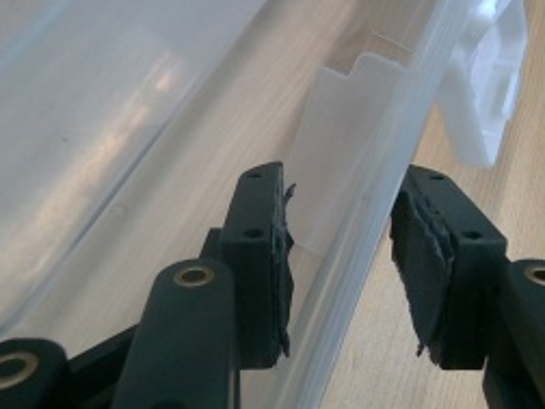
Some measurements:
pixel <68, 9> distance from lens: 22.0 centimetres
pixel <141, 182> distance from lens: 18.7 centimetres
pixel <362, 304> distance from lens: 17.6 centimetres
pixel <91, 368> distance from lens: 6.5 centimetres
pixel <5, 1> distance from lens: 21.7 centimetres
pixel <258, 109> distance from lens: 20.8 centimetres
